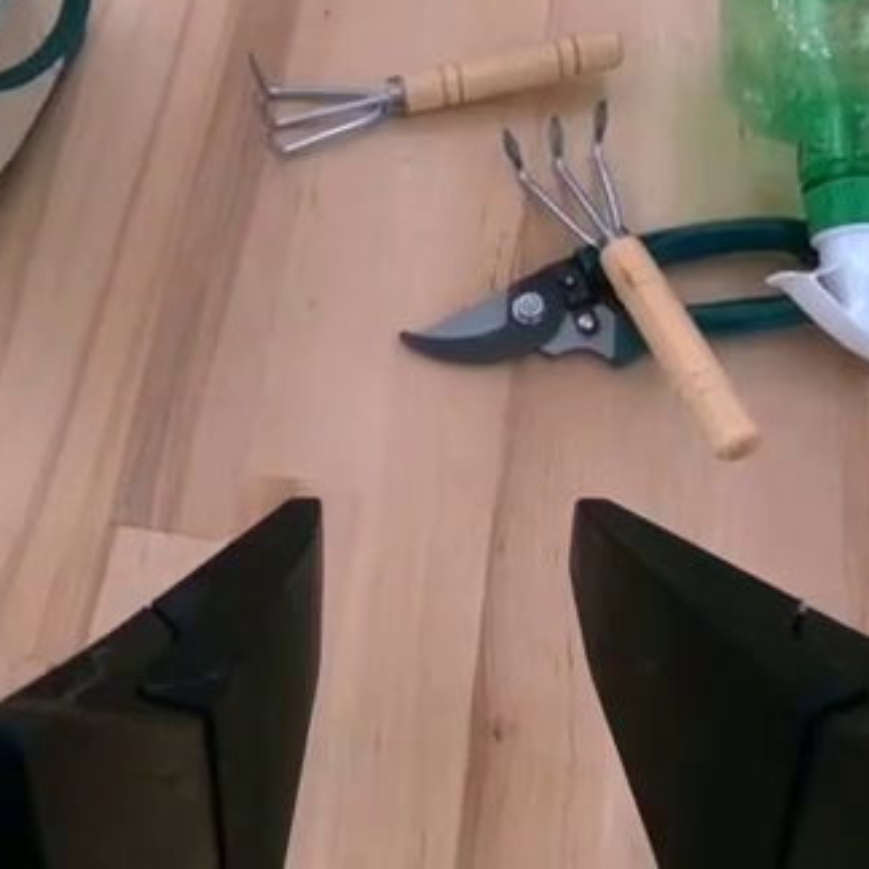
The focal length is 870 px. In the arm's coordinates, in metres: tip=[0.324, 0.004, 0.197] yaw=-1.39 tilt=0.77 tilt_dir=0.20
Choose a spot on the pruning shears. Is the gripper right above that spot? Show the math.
Pruning shears: at (543, 320)
Where the gripper would land: (422, 693)
Offset right in the image ≈ 0.049 m
Offset up in the image ≈ 0.132 m
Image right, in the arm's axes = (cos(yaw), sin(yaw)) = (cos(-1.39), sin(-1.39)) = (0.180, -0.984)
Image up, in the arm's axes = (-sin(yaw), cos(yaw)) = (0.984, 0.180)
Move = offset right * image right + offset up * image up = 0.049 * (0.180, -0.984) + 0.132 * (0.984, 0.180) = (0.139, -0.024) m
Target = tip + move = (0.324, 0.004) + (0.139, -0.024) = (0.463, -0.020) m
Distance to move = sqrt(0.139^2 + (-0.024)^2) = 0.141 m
Lined up (within 0.02 m)? 0.141 >= 0.02, so no
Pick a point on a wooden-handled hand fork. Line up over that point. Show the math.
Wooden-handled hand fork: at (650, 307)
Where the gripper would land: (422, 693)
Offset right in the image ≈ 0.081 m
Offset up in the image ≈ 0.121 m
Image right, in the arm's axes = (cos(yaw), sin(yaw)) = (cos(-1.39), sin(-1.39)) = (0.180, -0.984)
Image up, in the arm's axes = (-sin(yaw), cos(yaw)) = (0.984, 0.180)
Move = offset right * image right + offset up * image up = 0.081 * (0.180, -0.984) + 0.121 * (0.984, 0.180) = (0.134, -0.058) m
Target = tip + move = (0.324, 0.004) + (0.134, -0.058) = (0.458, -0.054) m
Distance to move = sqrt(0.134^2 + (-0.058)^2) = 0.146 m
Already lined up (within 0.02 m)? 0.146 >= 0.02, so no
